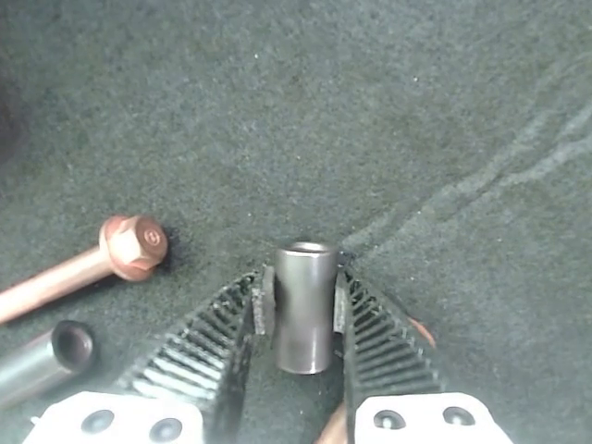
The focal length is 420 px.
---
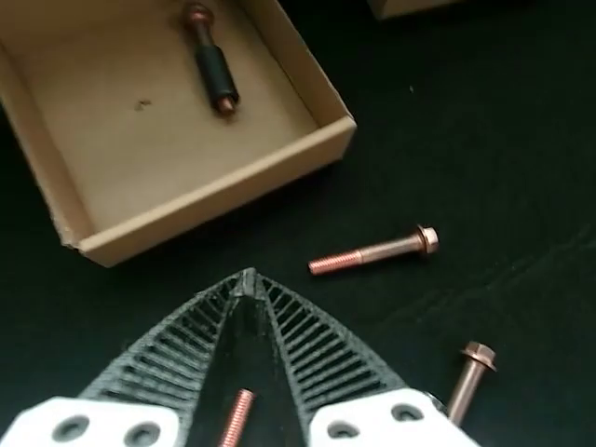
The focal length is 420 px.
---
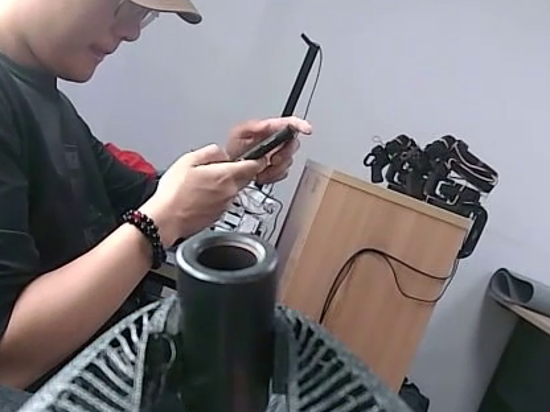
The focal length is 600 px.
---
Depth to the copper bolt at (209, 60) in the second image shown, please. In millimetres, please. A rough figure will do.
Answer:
230 millimetres.
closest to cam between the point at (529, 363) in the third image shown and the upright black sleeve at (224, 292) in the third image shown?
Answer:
The upright black sleeve at (224, 292) in the third image shown.
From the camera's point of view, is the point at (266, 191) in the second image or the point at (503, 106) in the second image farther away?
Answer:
The point at (503, 106) in the second image.
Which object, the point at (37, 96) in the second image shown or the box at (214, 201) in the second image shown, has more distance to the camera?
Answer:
The point at (37, 96) in the second image shown.
